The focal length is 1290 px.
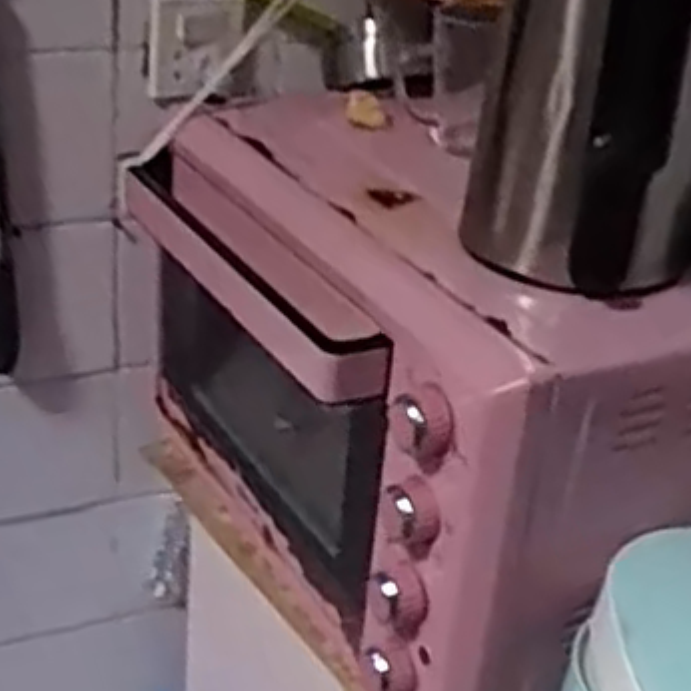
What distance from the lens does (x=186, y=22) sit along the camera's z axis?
109.0 cm

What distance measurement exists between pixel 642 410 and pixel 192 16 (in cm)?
53.8

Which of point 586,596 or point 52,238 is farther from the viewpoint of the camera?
point 52,238

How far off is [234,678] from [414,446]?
70.7 centimetres

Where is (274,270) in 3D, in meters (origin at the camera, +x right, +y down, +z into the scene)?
(-0.051, -0.053, 0.935)

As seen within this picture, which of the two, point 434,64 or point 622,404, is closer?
point 622,404

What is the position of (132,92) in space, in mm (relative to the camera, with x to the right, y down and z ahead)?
(-187, -220, 1147)

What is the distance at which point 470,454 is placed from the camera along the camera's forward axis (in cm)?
74.6

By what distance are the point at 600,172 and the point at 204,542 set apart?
0.684 m

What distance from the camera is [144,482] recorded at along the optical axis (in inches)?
49.44

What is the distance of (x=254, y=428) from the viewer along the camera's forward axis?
4.190ft

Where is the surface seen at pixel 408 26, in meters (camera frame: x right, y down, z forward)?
(0.052, -0.263, 1.100)

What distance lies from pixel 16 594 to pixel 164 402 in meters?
0.302

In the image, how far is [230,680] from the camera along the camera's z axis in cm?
138.6

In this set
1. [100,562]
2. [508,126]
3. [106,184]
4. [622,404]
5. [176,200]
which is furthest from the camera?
[100,562]

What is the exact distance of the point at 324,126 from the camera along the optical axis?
1.047 meters

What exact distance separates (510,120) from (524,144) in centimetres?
1.8

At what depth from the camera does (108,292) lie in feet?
4.126

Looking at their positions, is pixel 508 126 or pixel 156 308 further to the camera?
pixel 156 308

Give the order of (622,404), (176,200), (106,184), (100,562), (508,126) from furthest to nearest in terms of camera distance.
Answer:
(100,562) > (106,184) > (176,200) > (508,126) > (622,404)

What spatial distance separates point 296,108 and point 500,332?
0.389 m

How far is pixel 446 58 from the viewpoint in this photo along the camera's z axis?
107.5 centimetres

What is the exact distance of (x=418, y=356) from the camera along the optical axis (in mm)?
778
